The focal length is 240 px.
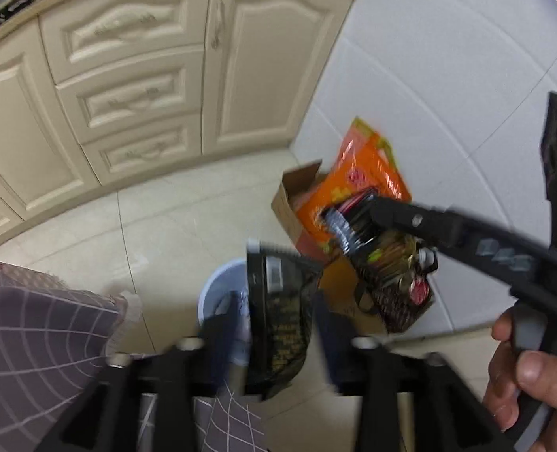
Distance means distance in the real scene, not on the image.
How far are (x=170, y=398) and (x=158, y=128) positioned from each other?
30.93 inches

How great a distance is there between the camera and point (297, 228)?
2.528 ft

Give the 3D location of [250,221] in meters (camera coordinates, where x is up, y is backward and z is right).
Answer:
(0.018, -0.902, -0.103)

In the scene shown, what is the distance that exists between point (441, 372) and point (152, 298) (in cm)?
80.3

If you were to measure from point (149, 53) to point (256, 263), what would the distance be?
0.62 metres

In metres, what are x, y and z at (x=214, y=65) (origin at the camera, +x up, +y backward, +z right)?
(0.449, -0.552, -0.176)

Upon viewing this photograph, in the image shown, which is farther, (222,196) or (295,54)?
(222,196)

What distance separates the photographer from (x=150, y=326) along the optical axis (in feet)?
2.12

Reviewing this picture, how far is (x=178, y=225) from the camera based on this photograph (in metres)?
0.82

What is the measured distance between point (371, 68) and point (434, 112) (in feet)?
0.76

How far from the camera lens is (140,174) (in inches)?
31.46

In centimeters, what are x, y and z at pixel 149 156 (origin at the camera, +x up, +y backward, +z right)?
(24.6, -74.2, -44.8)

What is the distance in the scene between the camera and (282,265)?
12.2cm

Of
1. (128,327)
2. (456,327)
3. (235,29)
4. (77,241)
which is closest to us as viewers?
(128,327)

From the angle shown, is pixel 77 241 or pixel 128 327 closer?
pixel 128 327

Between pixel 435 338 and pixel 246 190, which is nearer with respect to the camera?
pixel 435 338

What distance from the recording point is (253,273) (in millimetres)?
119

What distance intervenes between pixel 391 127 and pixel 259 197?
0.56 m

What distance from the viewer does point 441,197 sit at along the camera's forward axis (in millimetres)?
521

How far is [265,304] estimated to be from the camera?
0.11m

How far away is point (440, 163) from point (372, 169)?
207mm

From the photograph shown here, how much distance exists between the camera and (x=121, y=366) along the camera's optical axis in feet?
0.19

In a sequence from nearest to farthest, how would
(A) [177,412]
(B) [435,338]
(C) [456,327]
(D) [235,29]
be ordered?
(A) [177,412]
(D) [235,29]
(C) [456,327]
(B) [435,338]
